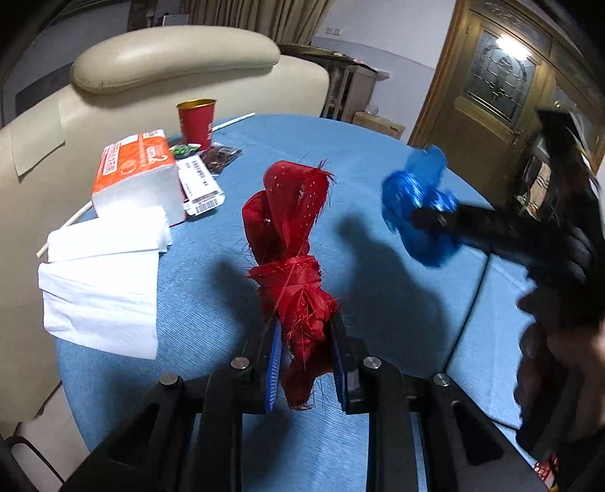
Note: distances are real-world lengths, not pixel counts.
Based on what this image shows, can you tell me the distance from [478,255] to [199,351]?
15.50 inches

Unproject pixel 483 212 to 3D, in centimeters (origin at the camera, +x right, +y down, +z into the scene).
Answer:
(9.9, -2.6, 9.6)

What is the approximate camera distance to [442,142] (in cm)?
192.5

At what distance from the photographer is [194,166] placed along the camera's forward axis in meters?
0.266

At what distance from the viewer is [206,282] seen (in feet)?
0.609

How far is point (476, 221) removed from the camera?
0.102 meters

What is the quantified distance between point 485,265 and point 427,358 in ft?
0.744

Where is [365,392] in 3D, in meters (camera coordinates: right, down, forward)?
(0.022, 0.045, 0.068)

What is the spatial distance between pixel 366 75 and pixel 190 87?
197.1 cm

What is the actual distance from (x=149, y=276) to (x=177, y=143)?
32.3cm

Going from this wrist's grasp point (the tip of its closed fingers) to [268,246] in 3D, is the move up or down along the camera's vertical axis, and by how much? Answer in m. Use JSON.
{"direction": "up", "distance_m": 0.042}

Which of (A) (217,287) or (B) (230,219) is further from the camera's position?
(B) (230,219)

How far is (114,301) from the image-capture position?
13.2 centimetres

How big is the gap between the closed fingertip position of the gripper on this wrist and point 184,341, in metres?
0.091

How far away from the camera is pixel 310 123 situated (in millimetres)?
532

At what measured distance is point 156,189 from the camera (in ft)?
0.572

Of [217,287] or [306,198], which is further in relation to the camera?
[217,287]

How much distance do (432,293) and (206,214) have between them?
0.263 meters

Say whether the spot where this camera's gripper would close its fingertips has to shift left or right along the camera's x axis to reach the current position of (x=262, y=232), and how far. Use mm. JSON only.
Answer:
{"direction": "left", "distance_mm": 20}

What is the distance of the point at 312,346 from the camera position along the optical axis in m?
0.104

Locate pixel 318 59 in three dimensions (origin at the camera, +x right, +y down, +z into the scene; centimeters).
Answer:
(15.0, -170.9, 143.9)

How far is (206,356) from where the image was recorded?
0.145 meters

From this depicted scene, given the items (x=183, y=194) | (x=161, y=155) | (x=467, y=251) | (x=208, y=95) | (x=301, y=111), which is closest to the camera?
(x=161, y=155)

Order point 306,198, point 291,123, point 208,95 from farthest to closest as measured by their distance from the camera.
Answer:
1. point 291,123
2. point 208,95
3. point 306,198

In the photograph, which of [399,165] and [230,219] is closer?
[230,219]

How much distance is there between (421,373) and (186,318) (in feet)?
0.650

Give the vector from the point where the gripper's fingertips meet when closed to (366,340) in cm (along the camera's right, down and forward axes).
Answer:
(5.4, 3.1, 4.7)
